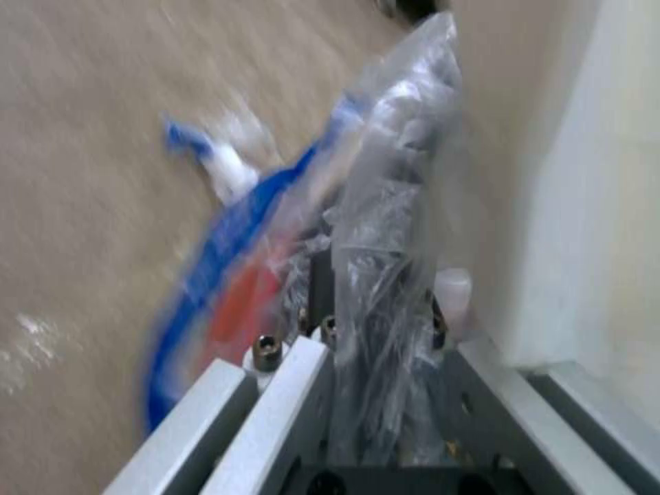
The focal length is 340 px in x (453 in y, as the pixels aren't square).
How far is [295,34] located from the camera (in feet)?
3.476

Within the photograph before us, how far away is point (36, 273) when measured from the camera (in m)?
0.372

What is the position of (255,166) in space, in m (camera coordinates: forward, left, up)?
(0.642, 0.138, 0.112)

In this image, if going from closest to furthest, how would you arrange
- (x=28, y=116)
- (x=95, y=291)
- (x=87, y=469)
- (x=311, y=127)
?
(x=87, y=469) < (x=95, y=291) < (x=28, y=116) < (x=311, y=127)

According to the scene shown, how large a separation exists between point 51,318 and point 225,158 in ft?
0.926

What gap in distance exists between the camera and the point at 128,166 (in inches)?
19.81

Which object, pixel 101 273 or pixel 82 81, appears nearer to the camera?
pixel 101 273

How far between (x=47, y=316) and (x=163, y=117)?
32.5 centimetres

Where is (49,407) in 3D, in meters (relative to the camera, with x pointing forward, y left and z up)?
(0.322, 0.269, -0.118)

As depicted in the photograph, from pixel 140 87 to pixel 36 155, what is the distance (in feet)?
0.674

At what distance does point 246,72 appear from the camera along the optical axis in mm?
799

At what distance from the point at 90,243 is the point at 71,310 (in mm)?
74

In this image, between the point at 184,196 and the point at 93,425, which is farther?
the point at 184,196

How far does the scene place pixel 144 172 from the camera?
1.679 feet

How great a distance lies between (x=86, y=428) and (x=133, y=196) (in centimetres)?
24.6

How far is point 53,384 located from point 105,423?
0.190ft

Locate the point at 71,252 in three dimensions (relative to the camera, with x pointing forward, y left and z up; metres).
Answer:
(0.402, 0.308, -0.007)

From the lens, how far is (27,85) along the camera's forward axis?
0.483m

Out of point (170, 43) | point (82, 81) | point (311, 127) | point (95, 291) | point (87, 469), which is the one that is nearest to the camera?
point (87, 469)

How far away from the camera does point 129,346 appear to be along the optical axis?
15.11 inches

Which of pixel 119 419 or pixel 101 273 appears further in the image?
pixel 101 273

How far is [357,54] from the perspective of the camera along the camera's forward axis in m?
1.253

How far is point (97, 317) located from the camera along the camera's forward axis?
0.381 m
